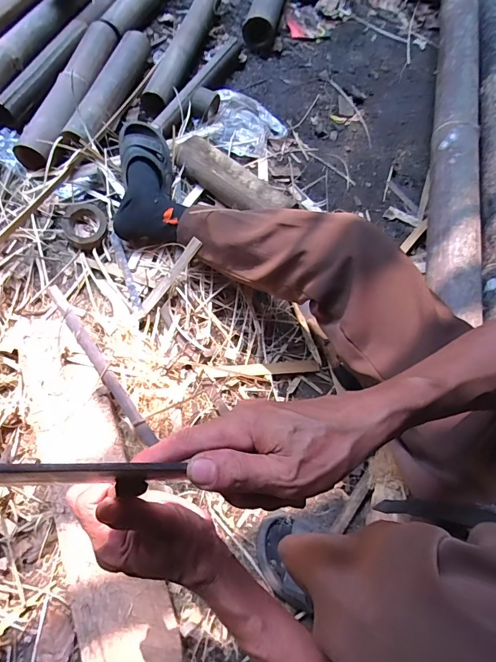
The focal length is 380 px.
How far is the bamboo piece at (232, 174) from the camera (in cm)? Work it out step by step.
Edge pixels: (176, 143), (275, 209)
True span ≈ 25.5 cm
Span in the image = √((275 − 176)² + (209 − 143)²) = 119 px
Distance = focal length × true span / span in the image = 380 × 25.5 / 119 = 81.4 cm
